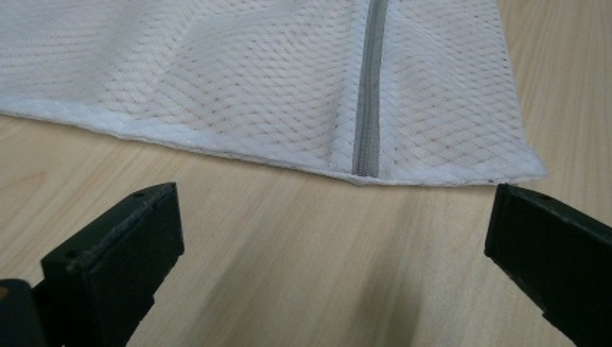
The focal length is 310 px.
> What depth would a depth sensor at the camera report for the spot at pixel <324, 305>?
Approximately 11.5 cm.
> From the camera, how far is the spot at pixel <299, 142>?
15.0 cm or so.
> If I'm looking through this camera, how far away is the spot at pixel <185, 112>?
Somewhere near 15.5 cm.
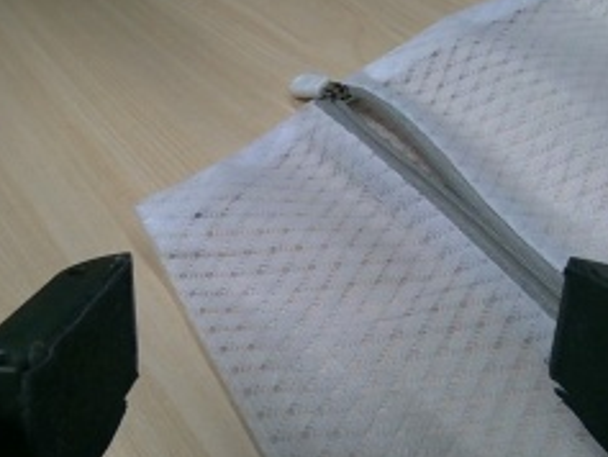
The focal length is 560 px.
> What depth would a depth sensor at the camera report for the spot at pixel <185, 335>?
Approximately 15.2 cm.
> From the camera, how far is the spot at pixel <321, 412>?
13.6 cm or so.
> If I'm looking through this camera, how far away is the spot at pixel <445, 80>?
Somewhere near 20.3 cm.
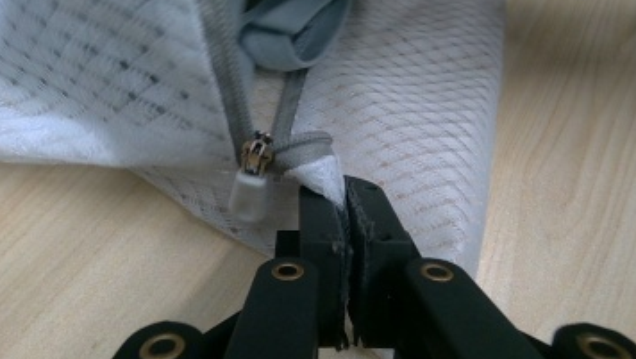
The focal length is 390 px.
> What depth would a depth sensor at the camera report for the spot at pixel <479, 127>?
Approximately 14.8 cm.
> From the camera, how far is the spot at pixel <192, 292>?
11.0 cm or so.
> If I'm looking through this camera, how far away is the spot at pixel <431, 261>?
Somewhere near 7.3 cm.
